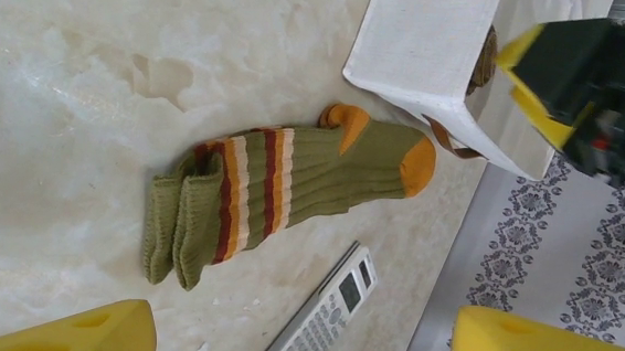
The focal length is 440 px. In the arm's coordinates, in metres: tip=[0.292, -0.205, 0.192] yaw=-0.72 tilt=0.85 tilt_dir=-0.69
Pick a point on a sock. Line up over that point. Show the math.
Sock: at (240, 188)
Where the gripper would land: (18, 133)
Offset right in the picture: about 0.118 m
Offset up in the picture: about -0.069 m
Picture right, in the arm's axes = (cos(yaw), sin(yaw)) = (cos(-0.72), sin(-0.72)) = (0.752, -0.659)
Picture up, in the arm's axes = (-sin(yaw), cos(yaw)) = (0.659, 0.752)
Move = offset right * picture right + offset up * picture up = 0.118 * (0.752, -0.659) + (-0.069) * (0.659, 0.752) = (0.043, -0.130) m
New position = tip + move = (0.292, -0.205) + (0.043, -0.130) = (0.335, -0.335) m
Length of the move = sqrt(0.043^2 + (-0.130)^2) = 0.137 m
Lined up to begin with (within 0.02 m)? 0.137 >= 0.02, so no
